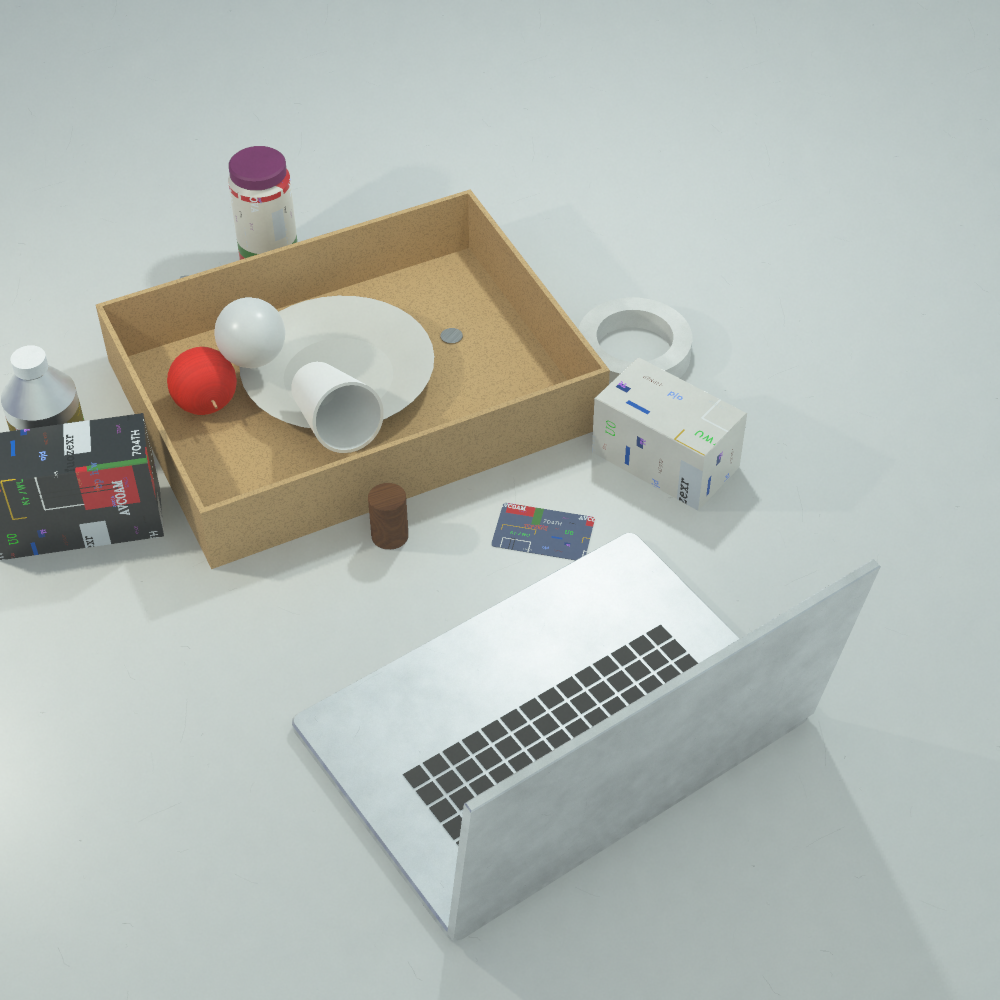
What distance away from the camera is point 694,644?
1479mm

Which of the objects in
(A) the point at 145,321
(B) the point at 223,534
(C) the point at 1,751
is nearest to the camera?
(C) the point at 1,751

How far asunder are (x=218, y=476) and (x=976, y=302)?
0.789m

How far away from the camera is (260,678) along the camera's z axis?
4.827 ft

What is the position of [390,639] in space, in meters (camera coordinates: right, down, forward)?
(-0.094, 0.120, 1.498)

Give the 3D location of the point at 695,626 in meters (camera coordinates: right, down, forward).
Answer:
(0.167, 0.108, 1.491)

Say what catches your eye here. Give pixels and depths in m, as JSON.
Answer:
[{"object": "ball", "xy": [250, 332], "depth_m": 1.620}, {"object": "coin", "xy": [451, 336], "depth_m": 1.747}]

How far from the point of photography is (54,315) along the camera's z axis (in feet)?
5.833

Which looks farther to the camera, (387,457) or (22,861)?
(387,457)

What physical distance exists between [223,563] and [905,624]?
23.68 inches

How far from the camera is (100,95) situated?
203.4 centimetres

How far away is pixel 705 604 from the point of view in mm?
1508

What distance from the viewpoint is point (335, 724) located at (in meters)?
1.425

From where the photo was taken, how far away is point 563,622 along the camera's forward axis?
1495mm

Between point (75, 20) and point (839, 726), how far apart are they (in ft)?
4.325

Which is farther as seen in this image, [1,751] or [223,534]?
[223,534]

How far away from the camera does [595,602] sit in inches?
59.43

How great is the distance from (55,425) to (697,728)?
0.639 meters
